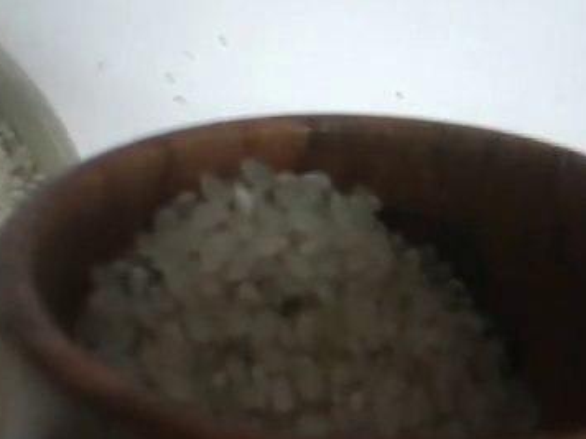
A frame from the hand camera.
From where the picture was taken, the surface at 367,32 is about 37 cm away.
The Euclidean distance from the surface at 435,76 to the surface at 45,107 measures 23 cm.
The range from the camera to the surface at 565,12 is 48 cm.
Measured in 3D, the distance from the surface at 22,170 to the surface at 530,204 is 13 cm.
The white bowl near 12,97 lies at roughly 20 cm from the camera.
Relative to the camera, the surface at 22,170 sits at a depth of 20 cm.
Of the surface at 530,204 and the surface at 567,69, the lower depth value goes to the surface at 530,204.
